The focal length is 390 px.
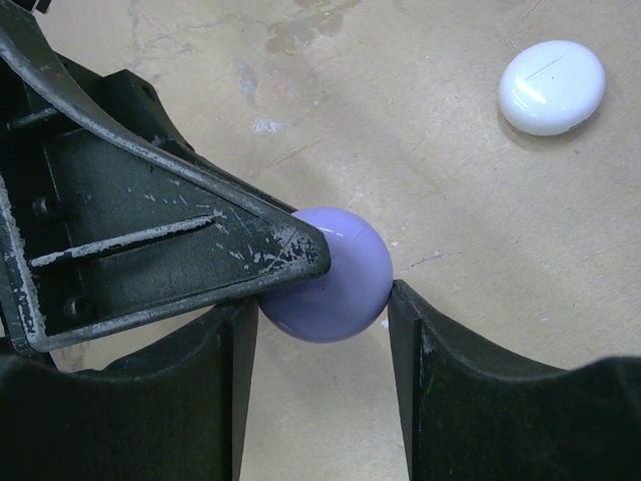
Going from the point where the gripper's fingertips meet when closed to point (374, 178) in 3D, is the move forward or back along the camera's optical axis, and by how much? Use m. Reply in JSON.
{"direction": "forward", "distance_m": 0.094}

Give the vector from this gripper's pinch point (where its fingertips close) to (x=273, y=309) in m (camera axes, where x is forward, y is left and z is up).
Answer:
(-0.017, 0.017, -0.006)

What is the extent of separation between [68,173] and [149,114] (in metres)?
0.053

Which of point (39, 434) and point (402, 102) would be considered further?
point (402, 102)

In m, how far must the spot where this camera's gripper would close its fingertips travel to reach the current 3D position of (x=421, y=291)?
0.093

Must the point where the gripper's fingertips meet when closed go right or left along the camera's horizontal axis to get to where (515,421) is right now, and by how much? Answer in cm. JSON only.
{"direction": "right", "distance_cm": 2.6}

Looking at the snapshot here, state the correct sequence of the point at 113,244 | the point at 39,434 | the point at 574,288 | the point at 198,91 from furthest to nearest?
the point at 198,91
the point at 574,288
the point at 113,244
the point at 39,434

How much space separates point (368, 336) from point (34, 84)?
0.189 m

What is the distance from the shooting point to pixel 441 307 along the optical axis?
0.219 metres

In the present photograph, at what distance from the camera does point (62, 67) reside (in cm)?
11.5

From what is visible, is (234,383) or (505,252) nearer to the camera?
(234,383)

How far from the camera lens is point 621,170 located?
20.0 cm

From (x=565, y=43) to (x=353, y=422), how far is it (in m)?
0.234

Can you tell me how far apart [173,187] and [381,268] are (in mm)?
69

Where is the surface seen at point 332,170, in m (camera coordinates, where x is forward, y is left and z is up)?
(0.254, -0.003, 0.048)

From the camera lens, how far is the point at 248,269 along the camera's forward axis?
110mm

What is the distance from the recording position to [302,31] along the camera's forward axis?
277mm

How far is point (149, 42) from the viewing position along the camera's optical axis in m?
0.327

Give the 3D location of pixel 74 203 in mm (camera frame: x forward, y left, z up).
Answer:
(115, 74, 12)

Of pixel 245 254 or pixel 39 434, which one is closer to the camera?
pixel 39 434

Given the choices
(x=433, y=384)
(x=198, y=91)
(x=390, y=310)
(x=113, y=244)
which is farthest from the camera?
(x=198, y=91)

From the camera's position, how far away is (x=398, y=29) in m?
0.253

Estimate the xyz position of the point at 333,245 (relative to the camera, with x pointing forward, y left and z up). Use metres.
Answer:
(0.127, -0.002, 0.000)

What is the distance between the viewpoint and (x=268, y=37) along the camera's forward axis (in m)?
0.287

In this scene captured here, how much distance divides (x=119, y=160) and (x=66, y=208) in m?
0.022

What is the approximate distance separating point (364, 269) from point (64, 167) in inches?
3.77

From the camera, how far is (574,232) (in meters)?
0.202
